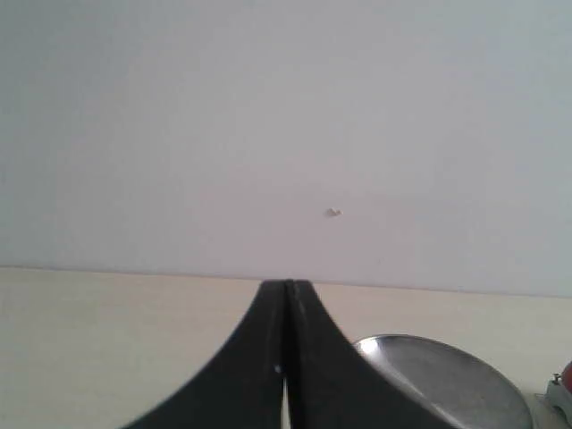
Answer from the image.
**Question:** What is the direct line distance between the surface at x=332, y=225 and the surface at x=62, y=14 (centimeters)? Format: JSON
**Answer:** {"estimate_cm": 49.5}

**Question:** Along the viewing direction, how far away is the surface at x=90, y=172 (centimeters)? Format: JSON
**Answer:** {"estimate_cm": 67.4}

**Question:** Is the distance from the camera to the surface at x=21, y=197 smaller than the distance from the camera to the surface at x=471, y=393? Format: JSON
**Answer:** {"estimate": false}

